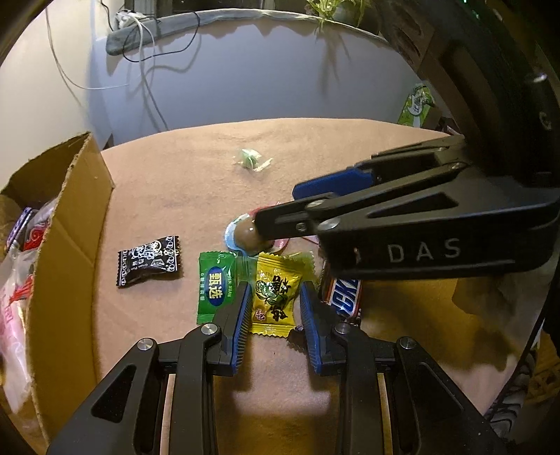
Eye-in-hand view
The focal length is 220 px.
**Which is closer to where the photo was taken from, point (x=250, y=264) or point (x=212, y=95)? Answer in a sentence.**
Point (x=250, y=264) is in front.

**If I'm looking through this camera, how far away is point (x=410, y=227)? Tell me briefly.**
Close to 4.3 centimetres.

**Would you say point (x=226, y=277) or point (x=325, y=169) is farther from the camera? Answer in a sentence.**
Point (x=325, y=169) is the more distant one.

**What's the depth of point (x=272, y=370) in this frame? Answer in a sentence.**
It's roughly 10.0 centimetres from the lens.

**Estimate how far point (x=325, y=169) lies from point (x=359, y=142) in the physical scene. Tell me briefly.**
~9.2 centimetres

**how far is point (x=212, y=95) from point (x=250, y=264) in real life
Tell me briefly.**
Straight line: 59.9 centimetres.

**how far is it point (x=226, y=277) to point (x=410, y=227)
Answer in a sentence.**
My estimate is 10.4 centimetres.

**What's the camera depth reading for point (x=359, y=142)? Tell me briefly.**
Approximately 24.7 centimetres.

